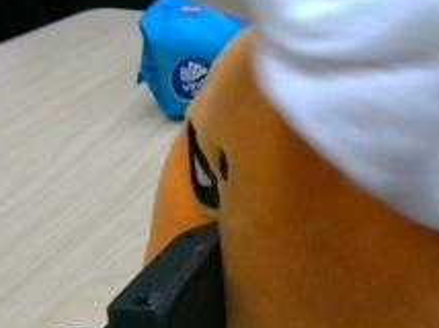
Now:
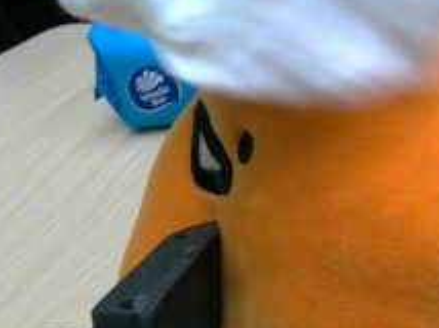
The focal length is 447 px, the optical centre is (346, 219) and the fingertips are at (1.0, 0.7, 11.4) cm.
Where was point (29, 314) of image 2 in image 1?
[49, 294]
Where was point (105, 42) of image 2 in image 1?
[156, 29]
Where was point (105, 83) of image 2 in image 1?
[149, 69]
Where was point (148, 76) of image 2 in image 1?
[192, 67]
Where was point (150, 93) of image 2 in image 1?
[192, 83]
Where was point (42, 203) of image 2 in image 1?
[76, 179]
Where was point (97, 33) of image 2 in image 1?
[148, 20]
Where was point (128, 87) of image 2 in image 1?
[171, 75]
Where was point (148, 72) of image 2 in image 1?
[193, 63]
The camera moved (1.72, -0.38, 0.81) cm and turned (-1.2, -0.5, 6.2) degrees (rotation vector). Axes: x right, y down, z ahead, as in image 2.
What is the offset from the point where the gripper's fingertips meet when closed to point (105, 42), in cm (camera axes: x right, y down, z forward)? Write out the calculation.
Match in image 1: (156, 29)
Lens distortion: small
With the camera's turn undone = (156, 29) rotated by (1.2, 0.5, -6.2) degrees = (139, 40)
Parallax in x = 139 - 105 = 34 px
Pixels from centre = 139 - 346 = -207 px
Depth = (focal length * move right - pixels from centre * move ahead) / parallax = (447 * 1.72 - (-207) * 0.81) / 34 = (768.84 - (-167.67)) / 34 = 936.51 / 34 = 27.5 cm
Right of the camera: about -14.9 cm
Down from the camera: about -11.1 cm
From the fingertips = (right, down, depth) - fingertips = (-14.9, -11.1, 27.5) - (1.0, 0.7, 11.4) = (-15.9, -11.8, 16.1) cm
Would the fingertips close on that exact spot? no
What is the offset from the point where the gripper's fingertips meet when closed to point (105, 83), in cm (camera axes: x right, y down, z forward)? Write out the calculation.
Match in image 1: (149, 69)
Lens distortion: small
With the camera's turn undone = (149, 69) rotated by (1.2, 0.5, -6.2) degrees = (137, 81)
Parallax in x = 137 - 105 = 32 px
Pixels from centre = 137 - 346 = -209 px
Depth = (focal length * move right - pixels from centre * move ahead) / parallax = (447 * 1.72 - (-209) * 0.81) / 32 = (768.84 - (-169.29)) / 32 = 938.13 / 32 = 29.3 cm
Right of the camera: about -16.0 cm
Down from the camera: about -9.1 cm
From the fingertips = (right, down, depth) - fingertips = (-16.0, -9.1, 29.3) - (1.0, 0.7, 11.4) = (-17.0, -9.8, 17.9) cm
Would the fingertips close on that exact spot? no
